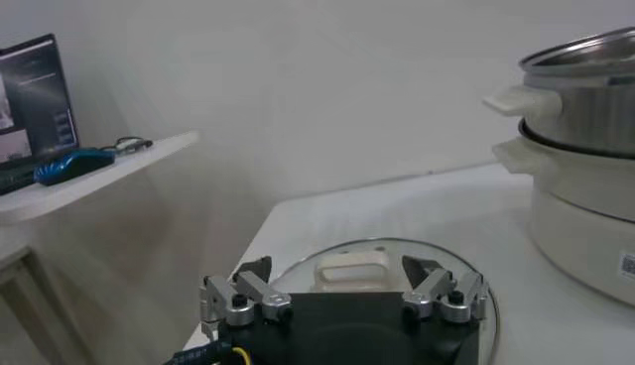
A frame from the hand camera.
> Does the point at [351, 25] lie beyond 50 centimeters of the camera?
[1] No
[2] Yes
2
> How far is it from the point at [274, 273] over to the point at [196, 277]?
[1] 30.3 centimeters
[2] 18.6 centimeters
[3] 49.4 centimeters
3
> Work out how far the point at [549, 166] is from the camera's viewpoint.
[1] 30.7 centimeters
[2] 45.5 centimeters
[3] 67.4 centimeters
1
